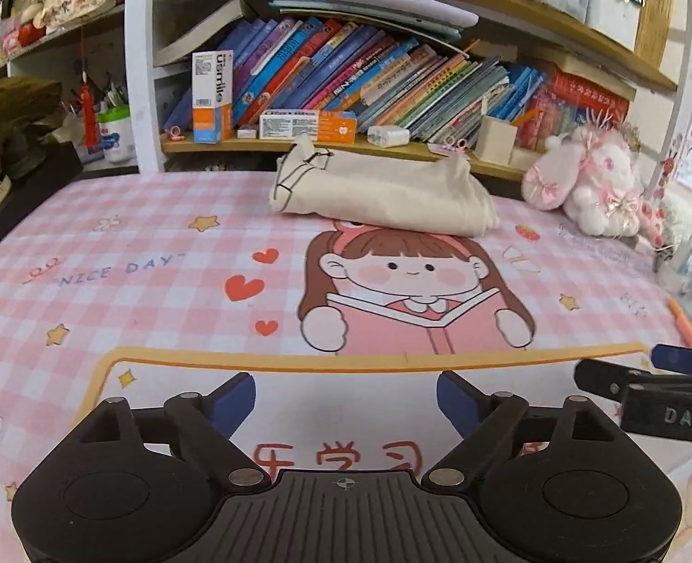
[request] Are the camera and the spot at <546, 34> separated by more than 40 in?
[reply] nope
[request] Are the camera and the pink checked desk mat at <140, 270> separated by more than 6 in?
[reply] yep
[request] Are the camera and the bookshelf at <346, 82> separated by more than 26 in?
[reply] nope
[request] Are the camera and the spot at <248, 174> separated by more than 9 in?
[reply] yep
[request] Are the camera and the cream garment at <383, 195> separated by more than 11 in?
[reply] yep
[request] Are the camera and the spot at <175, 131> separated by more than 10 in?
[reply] yep
